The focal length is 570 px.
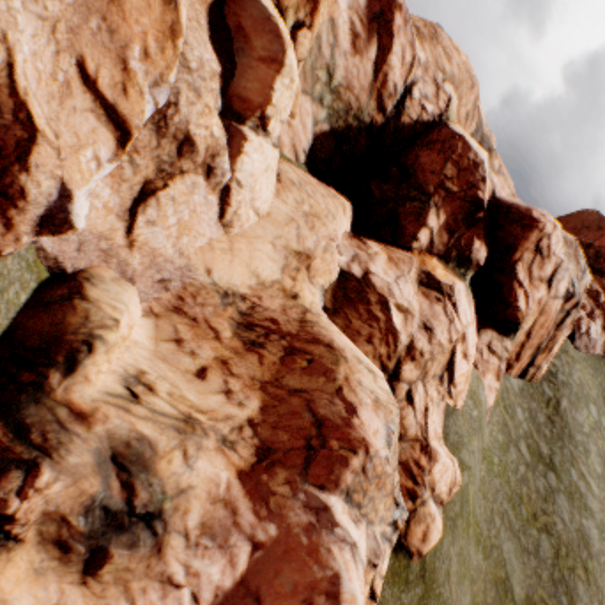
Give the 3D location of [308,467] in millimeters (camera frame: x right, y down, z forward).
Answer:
(130, 2760, 9171)

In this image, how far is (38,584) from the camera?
683 cm

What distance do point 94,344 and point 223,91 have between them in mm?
6001

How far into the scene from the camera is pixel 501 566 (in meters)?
16.6

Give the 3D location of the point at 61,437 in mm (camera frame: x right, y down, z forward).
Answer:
(-2873, 1692, 7211)

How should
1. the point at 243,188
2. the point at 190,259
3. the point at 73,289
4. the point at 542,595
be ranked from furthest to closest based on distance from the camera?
the point at 542,595
the point at 243,188
the point at 190,259
the point at 73,289

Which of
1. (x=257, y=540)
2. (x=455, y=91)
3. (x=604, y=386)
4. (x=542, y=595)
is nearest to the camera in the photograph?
(x=257, y=540)

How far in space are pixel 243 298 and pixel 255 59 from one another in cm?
454

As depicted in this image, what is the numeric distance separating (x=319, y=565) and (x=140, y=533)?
2608 millimetres

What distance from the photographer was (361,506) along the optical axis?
365 inches

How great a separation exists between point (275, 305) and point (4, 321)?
17.4ft

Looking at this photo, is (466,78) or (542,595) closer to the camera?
(542,595)

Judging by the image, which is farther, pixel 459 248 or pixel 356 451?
pixel 459 248

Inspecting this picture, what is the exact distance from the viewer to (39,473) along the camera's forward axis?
6.73 meters

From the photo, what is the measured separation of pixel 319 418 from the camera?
972cm

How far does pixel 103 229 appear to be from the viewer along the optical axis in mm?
9915

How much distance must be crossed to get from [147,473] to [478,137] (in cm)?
2223

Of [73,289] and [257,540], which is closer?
[257,540]

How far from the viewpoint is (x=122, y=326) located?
8.94 meters

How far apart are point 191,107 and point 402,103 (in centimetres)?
1184

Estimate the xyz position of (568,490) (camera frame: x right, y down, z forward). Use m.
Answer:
(11.40, 8.01, 21.97)

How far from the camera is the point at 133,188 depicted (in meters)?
10.4

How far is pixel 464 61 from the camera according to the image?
24263mm
